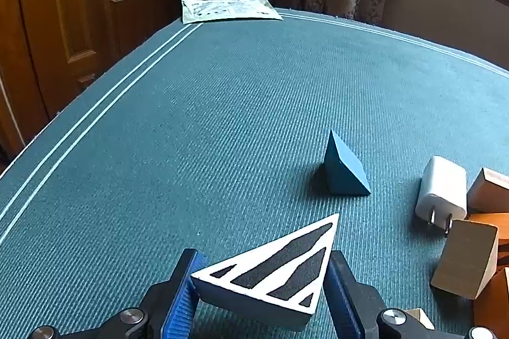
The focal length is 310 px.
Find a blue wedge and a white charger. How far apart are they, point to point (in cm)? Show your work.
Blue wedge: pixel (344, 170), depth: about 16.9 cm
White charger: pixel (442, 190), depth: about 15.9 cm
Gap in the image plane: about 6.1 cm
Depth gap = 16.9 - 15.9 = 1.0 cm
Distance = sqrt(gap in the image plane^2 + depth gap^2) = sqrt(6.1^2 + 1.0^2) = 6.2 cm
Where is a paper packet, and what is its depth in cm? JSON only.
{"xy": [230, 9], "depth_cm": 42.3}
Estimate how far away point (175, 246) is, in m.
0.150
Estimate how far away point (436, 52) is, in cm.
40.1
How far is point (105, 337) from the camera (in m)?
0.066
